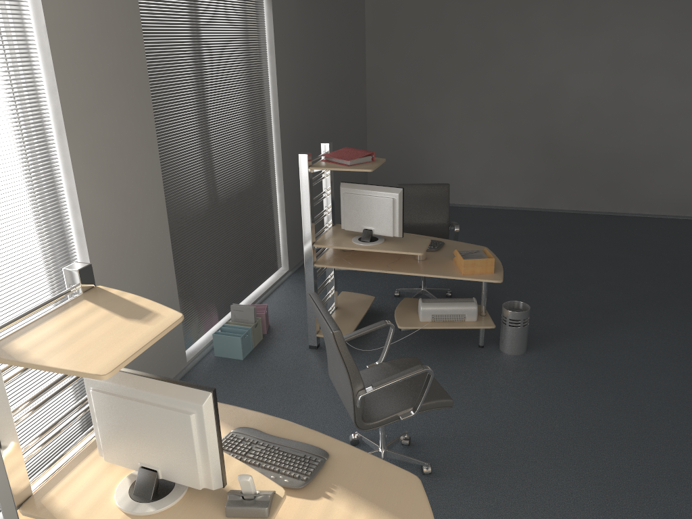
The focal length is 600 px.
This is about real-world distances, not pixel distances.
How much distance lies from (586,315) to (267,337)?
2772 millimetres

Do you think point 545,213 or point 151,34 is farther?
point 545,213

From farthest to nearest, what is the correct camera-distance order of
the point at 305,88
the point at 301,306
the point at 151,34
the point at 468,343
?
1. the point at 305,88
2. the point at 301,306
3. the point at 468,343
4. the point at 151,34

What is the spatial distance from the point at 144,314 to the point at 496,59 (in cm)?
705

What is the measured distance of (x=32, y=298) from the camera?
3.17 metres

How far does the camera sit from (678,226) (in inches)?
298

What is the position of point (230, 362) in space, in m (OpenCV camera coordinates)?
(-0.89, 0.80, 4.64)

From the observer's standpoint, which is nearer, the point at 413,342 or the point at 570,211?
the point at 413,342

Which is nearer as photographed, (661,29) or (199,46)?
(199,46)

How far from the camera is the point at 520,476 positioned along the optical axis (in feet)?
11.0

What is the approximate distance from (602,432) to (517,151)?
5.23 metres

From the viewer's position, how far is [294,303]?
5.66 m

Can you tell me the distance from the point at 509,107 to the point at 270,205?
3931 millimetres

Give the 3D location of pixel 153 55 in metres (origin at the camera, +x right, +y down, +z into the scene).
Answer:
(-1.28, -1.36, 3.98)

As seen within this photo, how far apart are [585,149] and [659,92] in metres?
1.07

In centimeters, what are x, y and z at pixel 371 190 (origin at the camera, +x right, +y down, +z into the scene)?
(19, -50, 441)

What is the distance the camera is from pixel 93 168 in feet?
11.2

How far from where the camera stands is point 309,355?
4.70m

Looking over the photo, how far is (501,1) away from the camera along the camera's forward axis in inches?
301

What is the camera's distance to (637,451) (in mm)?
3535

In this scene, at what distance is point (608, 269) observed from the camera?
20.4 feet

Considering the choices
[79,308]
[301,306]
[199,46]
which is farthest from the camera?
[301,306]

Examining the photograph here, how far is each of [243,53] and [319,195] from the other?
153 centimetres
